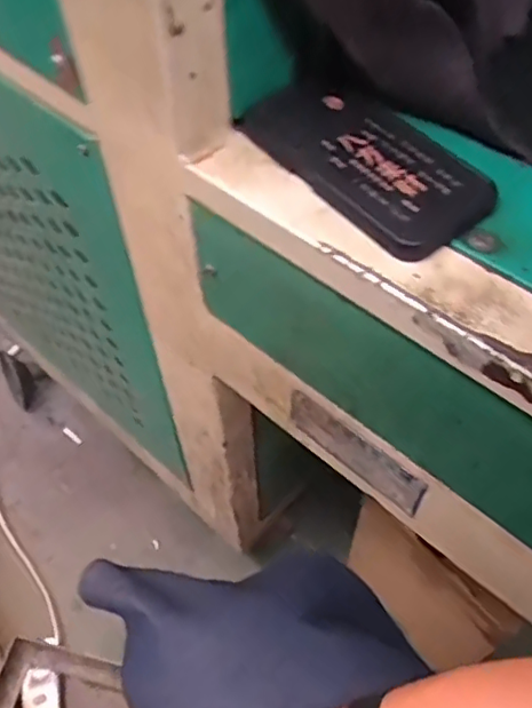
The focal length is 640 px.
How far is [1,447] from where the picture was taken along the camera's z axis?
130.4 cm

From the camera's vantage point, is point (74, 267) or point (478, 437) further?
point (74, 267)

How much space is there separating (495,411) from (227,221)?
20.8 cm

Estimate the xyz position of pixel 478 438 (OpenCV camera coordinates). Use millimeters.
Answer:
(129, 51, 387)

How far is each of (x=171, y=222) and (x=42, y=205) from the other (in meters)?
0.247

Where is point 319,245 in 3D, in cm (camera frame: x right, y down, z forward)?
(3.1, -6.4, 37.3)

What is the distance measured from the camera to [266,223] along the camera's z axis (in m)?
0.395

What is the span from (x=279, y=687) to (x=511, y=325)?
248 millimetres

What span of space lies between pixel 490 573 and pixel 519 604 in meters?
0.032

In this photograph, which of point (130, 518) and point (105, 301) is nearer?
point (105, 301)

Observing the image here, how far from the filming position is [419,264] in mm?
357

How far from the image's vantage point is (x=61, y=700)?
102.0cm

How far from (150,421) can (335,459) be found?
1.474 ft

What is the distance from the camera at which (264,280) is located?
445mm

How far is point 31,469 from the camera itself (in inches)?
50.57

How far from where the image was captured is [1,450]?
130.2cm

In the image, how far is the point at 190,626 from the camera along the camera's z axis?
0.398 metres

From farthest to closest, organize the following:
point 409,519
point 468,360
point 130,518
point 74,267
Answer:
point 130,518, point 74,267, point 409,519, point 468,360

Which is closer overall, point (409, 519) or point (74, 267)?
point (409, 519)

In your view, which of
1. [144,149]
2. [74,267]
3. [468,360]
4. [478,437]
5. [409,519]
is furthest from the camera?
[74,267]

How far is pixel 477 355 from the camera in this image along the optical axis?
0.334m

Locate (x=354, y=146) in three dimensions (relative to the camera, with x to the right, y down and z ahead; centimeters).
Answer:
(5.6, -13.1, 40.2)

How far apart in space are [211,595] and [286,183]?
27.2 centimetres
